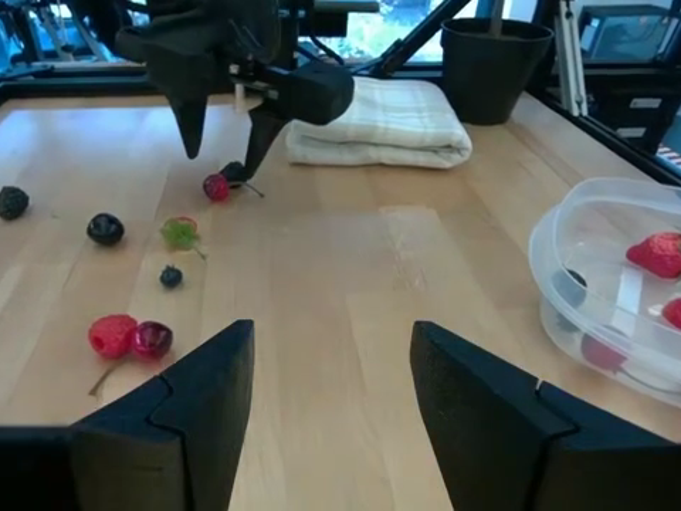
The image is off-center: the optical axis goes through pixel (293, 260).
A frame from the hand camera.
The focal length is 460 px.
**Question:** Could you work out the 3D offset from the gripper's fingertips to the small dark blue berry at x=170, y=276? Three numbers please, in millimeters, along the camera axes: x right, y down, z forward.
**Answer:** (-91, -9, 193)

